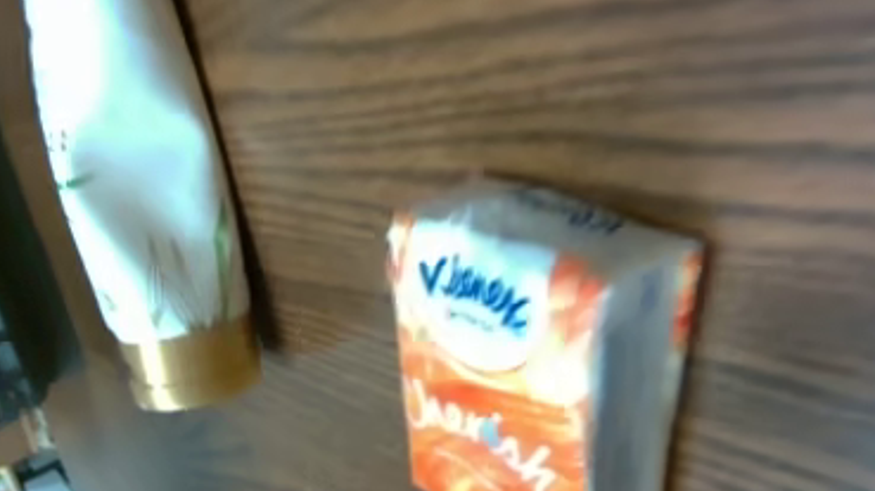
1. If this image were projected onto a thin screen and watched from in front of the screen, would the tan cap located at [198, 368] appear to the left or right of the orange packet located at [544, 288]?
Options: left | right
left
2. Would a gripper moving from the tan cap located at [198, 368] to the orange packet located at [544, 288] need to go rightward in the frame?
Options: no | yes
yes
